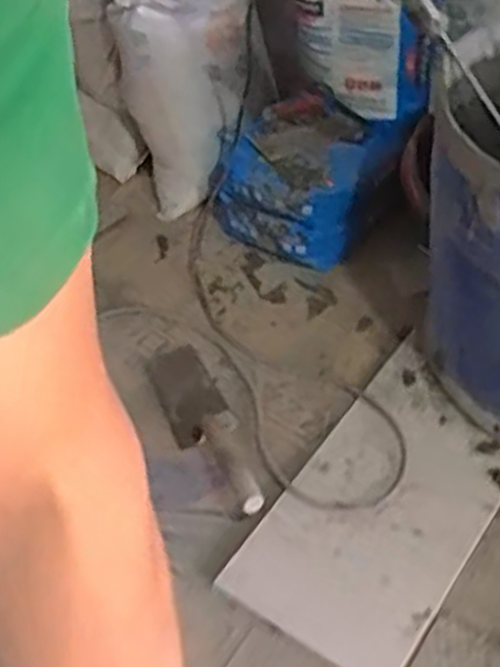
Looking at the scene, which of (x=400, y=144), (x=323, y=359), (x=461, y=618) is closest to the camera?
(x=461, y=618)

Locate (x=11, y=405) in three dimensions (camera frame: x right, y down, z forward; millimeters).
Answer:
(-72, 21, 267)

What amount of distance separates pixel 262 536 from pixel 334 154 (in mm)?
693

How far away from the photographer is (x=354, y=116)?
1.543m

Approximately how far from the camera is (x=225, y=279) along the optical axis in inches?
59.28

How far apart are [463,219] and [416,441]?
349mm

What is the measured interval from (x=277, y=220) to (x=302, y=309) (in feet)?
0.538

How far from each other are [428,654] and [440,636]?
0.092 feet

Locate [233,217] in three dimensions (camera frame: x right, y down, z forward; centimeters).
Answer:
(-3.0, -21.2, 155.1)

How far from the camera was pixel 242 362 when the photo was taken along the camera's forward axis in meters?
1.403

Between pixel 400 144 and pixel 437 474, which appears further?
pixel 400 144

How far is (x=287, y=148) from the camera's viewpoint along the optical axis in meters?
1.488

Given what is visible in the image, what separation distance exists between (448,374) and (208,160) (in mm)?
614

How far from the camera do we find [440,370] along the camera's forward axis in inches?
51.41

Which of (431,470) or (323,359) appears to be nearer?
(431,470)

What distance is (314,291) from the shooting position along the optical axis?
1.469m

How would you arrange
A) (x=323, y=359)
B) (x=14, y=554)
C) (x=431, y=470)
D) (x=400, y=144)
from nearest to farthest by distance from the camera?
(x=14, y=554) < (x=431, y=470) < (x=323, y=359) < (x=400, y=144)

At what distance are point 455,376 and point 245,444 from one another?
12.88 inches

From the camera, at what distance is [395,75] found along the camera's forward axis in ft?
4.771

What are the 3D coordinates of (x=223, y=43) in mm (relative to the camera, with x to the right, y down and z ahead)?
(-48, -522, 1516)

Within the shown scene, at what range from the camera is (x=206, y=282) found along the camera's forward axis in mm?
1502

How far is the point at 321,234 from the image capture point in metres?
1.466
